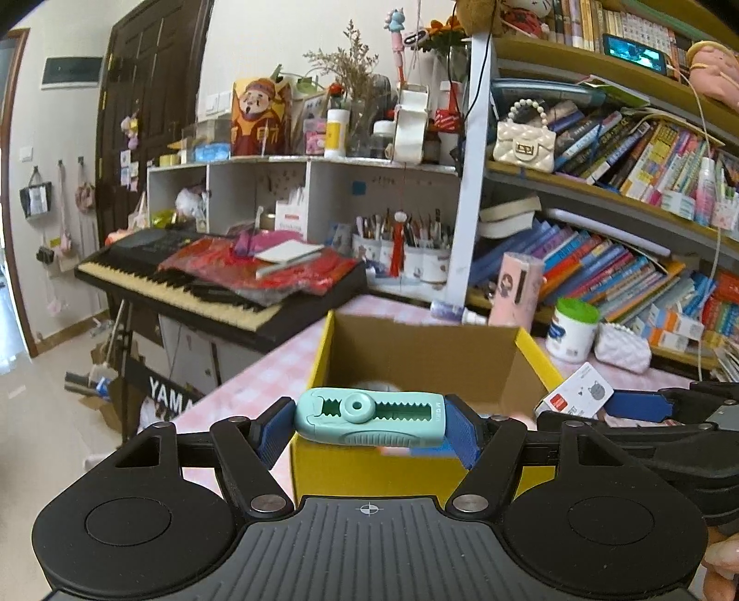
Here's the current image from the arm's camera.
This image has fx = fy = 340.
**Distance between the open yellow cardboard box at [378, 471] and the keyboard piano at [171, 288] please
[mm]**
~695 mm.

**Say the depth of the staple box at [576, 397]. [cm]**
~18.4 cm.

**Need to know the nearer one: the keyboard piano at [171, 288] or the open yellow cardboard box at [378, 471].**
The open yellow cardboard box.

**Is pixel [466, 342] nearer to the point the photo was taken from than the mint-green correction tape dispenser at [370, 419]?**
No.

